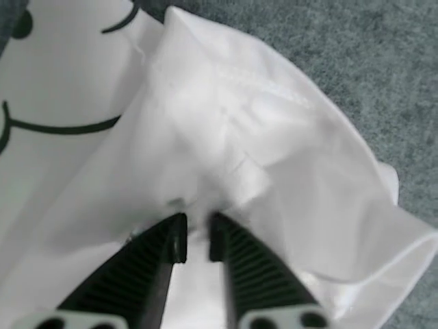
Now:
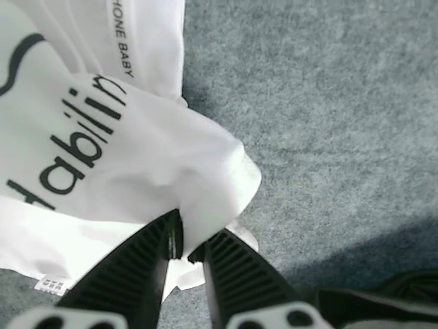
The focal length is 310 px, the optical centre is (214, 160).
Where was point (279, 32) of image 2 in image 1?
[433, 212]
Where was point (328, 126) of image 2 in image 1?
out of view
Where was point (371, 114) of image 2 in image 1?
out of view
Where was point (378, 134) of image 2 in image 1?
out of view
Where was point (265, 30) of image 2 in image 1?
[422, 208]
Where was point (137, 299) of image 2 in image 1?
on the gripper
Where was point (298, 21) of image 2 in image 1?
out of view
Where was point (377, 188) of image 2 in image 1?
out of view
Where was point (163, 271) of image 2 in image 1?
on the gripper
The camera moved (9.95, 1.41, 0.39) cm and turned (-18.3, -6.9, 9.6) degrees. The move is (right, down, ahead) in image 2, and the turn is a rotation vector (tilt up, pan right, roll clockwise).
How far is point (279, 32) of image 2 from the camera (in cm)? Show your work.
In image 1: (433, 212)
Lens distortion: small
Without the rotation = (433, 212) rotated by (18.3, 6.9, -9.6) degrees = (497, 67)
Disparity in x = 497 - 279 = 218 px
Pixels from centre = 497 - 214 = 283 px
Depth = (focal length * move right - pixels from centre * move ahead) / disparity = (310 * 9.95 - 283 * 0.39) / 218 = (3084.5 - 110.37) / 218 = 2974.13 / 218 = 13.6 cm
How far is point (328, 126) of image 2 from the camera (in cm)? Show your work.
In image 1: out of view, so can't triangulate
Depth ≈ 15.4 cm
